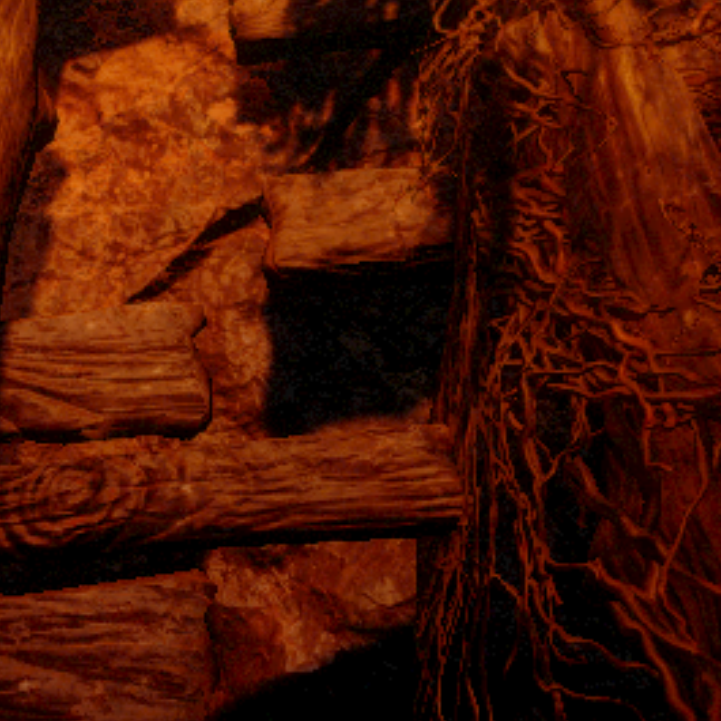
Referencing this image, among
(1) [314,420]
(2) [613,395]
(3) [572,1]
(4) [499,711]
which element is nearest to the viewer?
(2) [613,395]

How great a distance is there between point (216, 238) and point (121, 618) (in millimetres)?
982

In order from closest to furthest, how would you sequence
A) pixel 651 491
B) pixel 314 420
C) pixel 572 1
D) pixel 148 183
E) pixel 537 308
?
pixel 651 491 → pixel 537 308 → pixel 572 1 → pixel 314 420 → pixel 148 183

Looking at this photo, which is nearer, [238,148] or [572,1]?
[572,1]

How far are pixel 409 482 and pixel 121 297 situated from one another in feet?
2.77

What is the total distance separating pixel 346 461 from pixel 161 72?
127 centimetres

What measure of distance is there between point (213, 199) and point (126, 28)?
1.96 ft

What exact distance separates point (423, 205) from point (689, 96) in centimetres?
51

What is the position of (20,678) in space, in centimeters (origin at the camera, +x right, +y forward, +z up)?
(-43, 100, -40)

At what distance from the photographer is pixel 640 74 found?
3.98ft

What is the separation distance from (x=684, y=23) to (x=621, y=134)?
20 cm

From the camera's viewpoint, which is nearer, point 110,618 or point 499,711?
point 110,618

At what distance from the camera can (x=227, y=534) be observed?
1.17 m

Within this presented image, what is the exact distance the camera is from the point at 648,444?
970 millimetres

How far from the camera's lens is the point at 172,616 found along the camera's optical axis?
3.52ft

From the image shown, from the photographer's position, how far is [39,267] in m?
1.80

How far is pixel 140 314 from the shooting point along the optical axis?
140 centimetres

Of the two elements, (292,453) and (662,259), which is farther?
(292,453)

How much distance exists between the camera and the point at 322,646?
1367mm

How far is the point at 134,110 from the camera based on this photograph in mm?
2052

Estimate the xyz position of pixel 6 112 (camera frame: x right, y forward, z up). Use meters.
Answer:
(-0.59, 1.43, 0.41)

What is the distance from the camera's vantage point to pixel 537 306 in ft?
3.86

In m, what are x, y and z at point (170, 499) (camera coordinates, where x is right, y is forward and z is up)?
(-0.27, 1.19, -0.20)
